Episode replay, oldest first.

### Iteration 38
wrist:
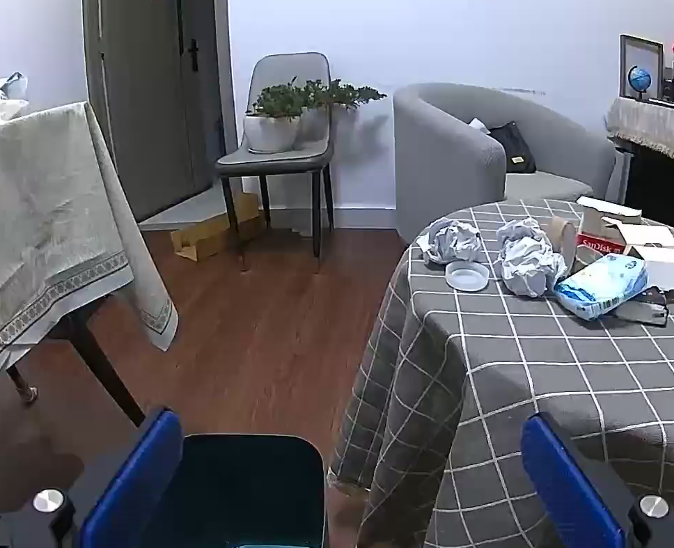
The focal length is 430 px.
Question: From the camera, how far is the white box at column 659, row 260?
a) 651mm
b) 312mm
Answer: b)

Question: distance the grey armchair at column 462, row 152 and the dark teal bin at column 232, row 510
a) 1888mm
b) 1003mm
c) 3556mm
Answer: b)

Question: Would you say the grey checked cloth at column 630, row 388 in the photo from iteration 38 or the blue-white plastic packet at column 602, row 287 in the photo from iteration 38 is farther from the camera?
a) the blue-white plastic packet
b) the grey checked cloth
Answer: a)


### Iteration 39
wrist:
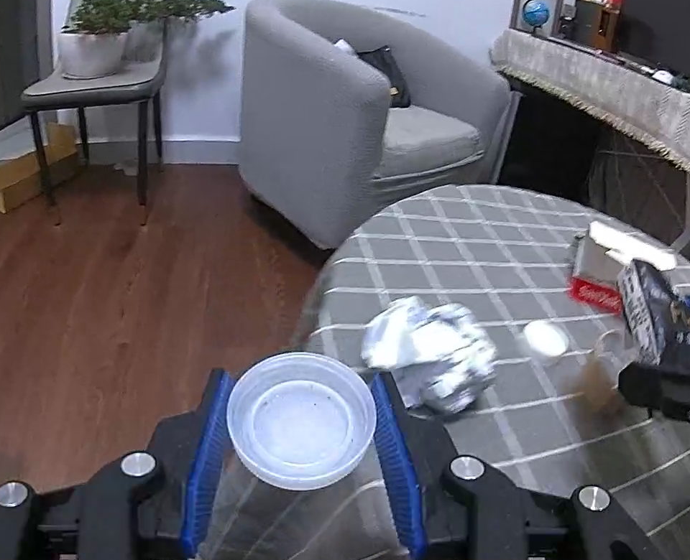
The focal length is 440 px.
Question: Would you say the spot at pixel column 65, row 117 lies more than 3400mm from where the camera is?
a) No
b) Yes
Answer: a)

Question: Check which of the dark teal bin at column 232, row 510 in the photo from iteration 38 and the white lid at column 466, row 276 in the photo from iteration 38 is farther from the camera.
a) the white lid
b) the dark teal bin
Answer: b)

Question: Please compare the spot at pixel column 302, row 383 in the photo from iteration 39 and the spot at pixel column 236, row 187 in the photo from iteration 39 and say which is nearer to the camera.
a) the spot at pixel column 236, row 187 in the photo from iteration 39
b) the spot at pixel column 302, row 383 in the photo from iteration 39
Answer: b)

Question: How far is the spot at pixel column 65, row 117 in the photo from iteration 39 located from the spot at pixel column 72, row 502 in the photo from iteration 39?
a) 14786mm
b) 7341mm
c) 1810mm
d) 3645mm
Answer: c)

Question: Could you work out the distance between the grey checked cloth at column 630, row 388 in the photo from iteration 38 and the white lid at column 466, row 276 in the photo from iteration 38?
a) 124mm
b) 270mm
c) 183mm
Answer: c)

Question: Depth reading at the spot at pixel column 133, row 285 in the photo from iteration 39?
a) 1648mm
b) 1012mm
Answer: b)

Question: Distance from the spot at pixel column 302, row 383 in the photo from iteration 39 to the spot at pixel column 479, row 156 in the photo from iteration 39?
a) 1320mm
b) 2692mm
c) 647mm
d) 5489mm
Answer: a)

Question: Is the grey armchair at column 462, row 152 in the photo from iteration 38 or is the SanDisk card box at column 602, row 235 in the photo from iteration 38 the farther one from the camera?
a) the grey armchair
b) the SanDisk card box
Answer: a)

